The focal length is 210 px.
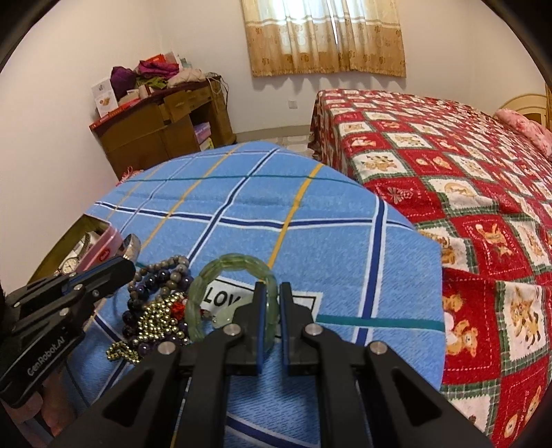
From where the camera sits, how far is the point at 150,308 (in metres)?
0.14

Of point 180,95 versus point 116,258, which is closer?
point 116,258

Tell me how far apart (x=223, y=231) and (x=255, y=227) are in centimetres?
3.2

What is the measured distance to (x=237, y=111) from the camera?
6.238 feet

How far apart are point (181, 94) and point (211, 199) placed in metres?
1.20

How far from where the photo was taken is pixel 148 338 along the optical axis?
124 mm

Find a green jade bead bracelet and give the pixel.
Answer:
[224, 265]

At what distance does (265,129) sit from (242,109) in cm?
33.7

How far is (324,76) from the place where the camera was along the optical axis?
5.018 feet

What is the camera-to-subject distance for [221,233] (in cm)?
19.9

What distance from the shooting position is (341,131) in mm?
420

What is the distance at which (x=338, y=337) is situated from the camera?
0.233 ft

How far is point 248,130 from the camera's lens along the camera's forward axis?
205.3 cm

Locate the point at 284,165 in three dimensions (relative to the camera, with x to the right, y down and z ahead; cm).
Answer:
(2.0, -9.0, 26.2)

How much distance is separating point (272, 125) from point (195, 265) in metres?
2.16

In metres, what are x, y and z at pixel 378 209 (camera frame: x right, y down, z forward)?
(0.093, -0.022, 0.162)

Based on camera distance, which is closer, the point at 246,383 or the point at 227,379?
the point at 227,379

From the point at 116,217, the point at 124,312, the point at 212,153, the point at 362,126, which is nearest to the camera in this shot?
the point at 124,312
